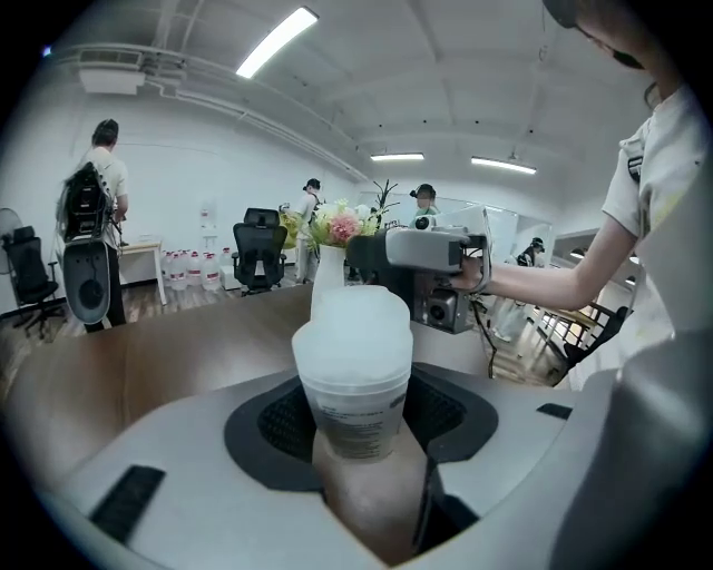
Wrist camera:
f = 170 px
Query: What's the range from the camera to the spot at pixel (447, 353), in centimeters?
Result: About 43.3 cm.
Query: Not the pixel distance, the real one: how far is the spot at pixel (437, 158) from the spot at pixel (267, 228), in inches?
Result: Just about 178.9 in.
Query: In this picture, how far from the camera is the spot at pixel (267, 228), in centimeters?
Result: 141.5 cm.
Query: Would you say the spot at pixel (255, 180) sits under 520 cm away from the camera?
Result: Yes.
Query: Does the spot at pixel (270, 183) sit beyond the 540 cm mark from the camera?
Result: No.
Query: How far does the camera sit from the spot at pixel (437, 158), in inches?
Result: About 141.0 in.
